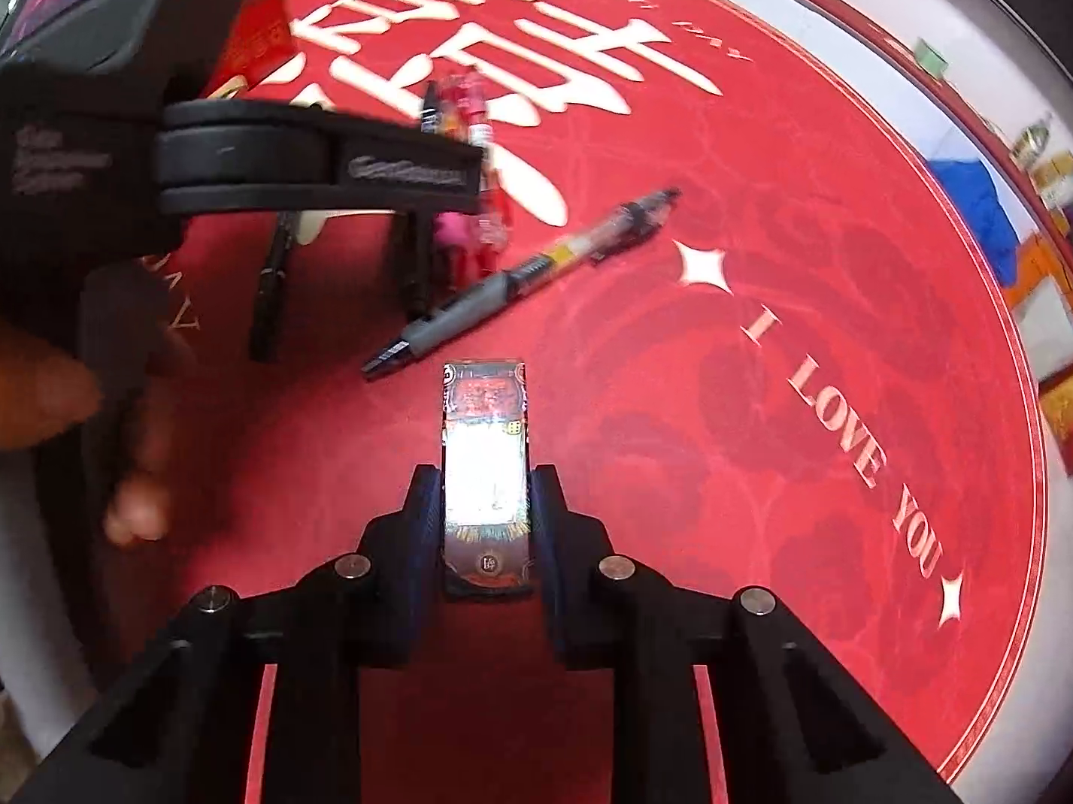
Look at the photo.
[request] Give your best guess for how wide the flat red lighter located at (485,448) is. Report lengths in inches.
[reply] about 0.9 inches
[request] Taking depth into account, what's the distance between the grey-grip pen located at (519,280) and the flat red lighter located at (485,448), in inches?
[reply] about 2.3 inches
